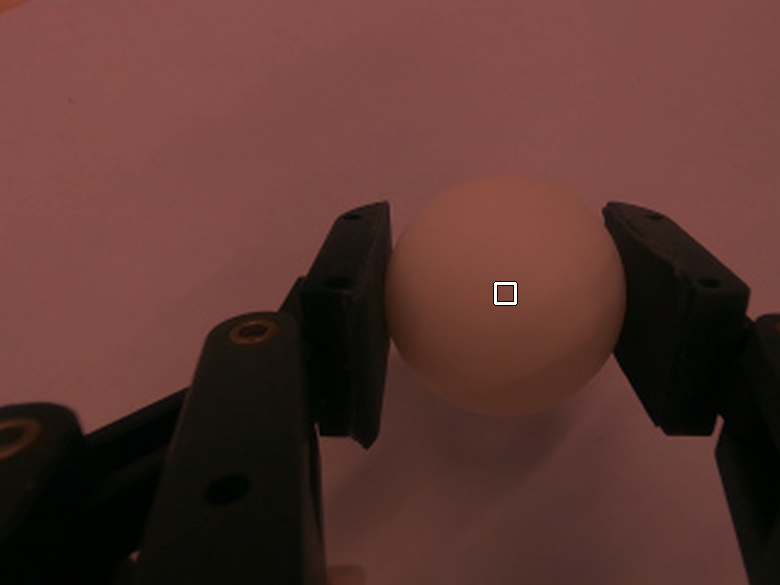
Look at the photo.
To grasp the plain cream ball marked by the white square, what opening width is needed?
45 mm
